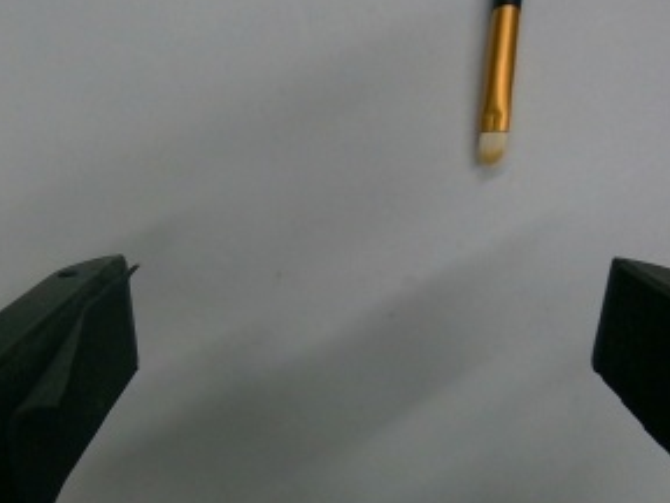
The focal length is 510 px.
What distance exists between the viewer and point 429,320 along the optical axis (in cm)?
12.8

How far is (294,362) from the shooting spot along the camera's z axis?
12.3cm

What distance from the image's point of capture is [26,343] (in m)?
0.063

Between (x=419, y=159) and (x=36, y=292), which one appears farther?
(x=419, y=159)

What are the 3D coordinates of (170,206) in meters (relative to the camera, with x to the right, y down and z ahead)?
(-0.042, -0.012, 0.128)

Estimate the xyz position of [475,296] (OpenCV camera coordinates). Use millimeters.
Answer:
(36, 12, 130)

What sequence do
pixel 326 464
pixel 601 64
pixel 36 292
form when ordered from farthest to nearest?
pixel 601 64, pixel 326 464, pixel 36 292

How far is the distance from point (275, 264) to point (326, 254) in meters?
0.013

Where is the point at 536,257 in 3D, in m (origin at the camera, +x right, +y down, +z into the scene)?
(0.052, 0.002, 0.132)

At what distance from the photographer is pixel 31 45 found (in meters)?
0.132

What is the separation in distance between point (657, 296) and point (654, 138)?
0.077m

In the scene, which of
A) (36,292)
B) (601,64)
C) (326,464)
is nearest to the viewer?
(36,292)

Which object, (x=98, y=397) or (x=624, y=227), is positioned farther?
(x=624, y=227)

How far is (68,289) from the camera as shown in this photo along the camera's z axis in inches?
2.98

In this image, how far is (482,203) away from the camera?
0.439 feet

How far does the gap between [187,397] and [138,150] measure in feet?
0.210

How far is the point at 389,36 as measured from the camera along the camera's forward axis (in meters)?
0.140

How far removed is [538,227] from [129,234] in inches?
4.15

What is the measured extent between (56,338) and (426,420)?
0.285 feet

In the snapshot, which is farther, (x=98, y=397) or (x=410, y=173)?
(x=410, y=173)

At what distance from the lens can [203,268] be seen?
0.126m

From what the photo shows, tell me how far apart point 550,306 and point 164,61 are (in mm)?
120

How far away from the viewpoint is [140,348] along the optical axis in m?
0.121
